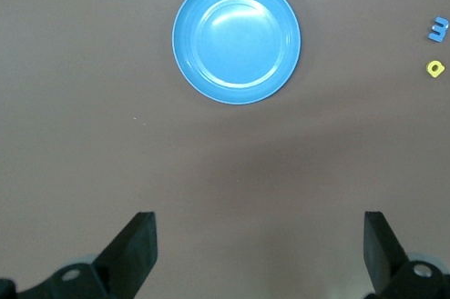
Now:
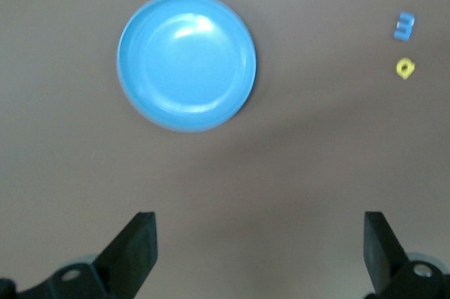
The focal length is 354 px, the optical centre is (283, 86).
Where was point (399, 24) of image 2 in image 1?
[434, 27]
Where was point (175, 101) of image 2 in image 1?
[219, 75]
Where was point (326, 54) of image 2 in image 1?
[364, 47]
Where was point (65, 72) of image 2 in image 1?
[121, 38]
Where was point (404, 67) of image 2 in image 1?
[435, 67]
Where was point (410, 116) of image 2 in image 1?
[435, 114]
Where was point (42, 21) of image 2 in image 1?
out of view
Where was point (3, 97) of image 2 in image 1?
[61, 55]
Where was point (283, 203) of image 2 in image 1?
[307, 184]
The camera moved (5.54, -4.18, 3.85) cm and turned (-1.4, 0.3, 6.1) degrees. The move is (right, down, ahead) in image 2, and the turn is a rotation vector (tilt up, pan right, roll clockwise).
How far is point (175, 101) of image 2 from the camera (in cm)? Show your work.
Match in image 1: (219, 75)
Lens distortion: small
With the camera's turn undone = (219, 75) rotated by (1.4, -0.3, -6.1) degrees = (216, 73)
Disparity in x = 216 - 175 = 41 px
Pixels from centre = 216 - 283 = -67 px
Depth = (focal length · move right - pixels from centre · move ahead) / disparity = (354 · 5.54 - (-67) · 3.85) / 41 = (1961.16 - (-257.95)) / 41 = 2219.11 / 41 = 54.1 cm
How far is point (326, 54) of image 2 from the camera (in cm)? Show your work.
Match in image 1: (364, 47)
Lens distortion: small
With the camera's turn undone = (364, 47) rotated by (1.4, -0.3, -6.1) degrees = (357, 30)
Disparity in x = 357 - 326 = 31 px
Pixels from centre = 357 - 283 = 74 px
Depth = (focal length · move right - pixels from centre · move ahead) / disparity = (354 · 5.54 - 74 · 3.85) / 31 = (1961.16 - 284.9) / 31 = 1676.26 / 31 = 54.1 cm
